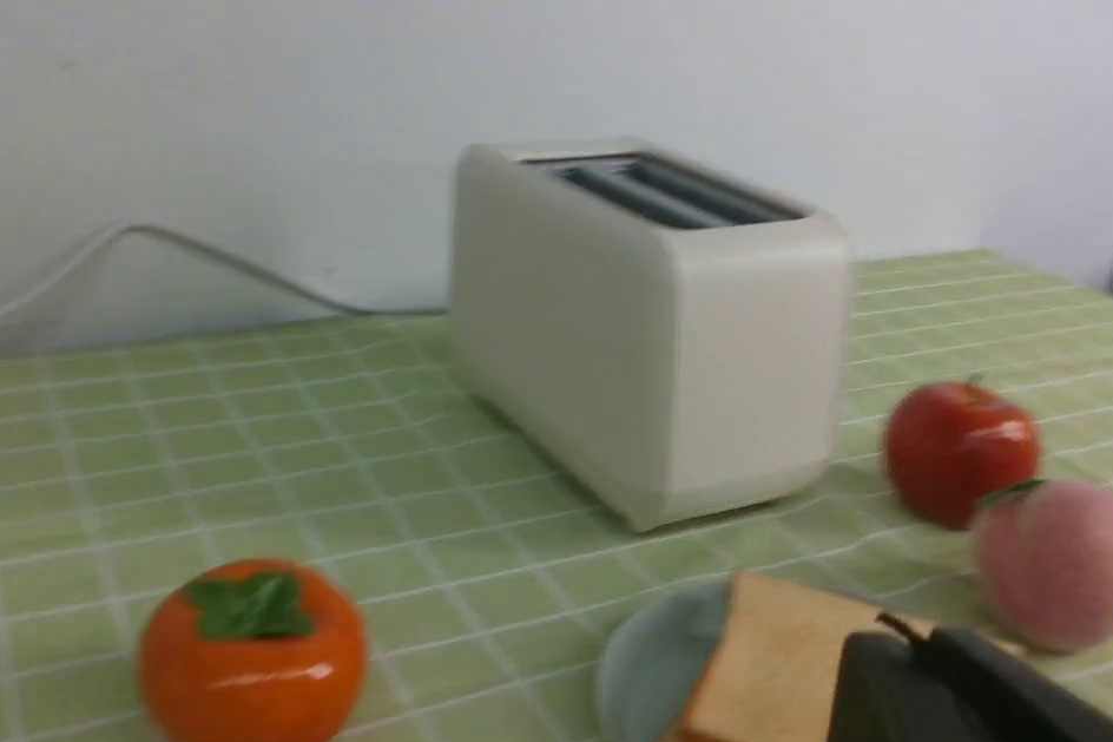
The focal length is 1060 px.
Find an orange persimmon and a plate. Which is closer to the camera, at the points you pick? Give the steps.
Orange persimmon: at (256, 644), depth ≈ 35.8 cm
Plate: at (654, 658), depth ≈ 44.7 cm
Compare the depths: 35.8 < 44.7
Closer to the camera: orange persimmon
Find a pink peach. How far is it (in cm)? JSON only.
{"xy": [1068, 552], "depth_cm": 46.8}
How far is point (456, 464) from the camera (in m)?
0.602
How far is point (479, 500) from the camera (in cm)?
56.7
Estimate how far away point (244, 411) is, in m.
0.633
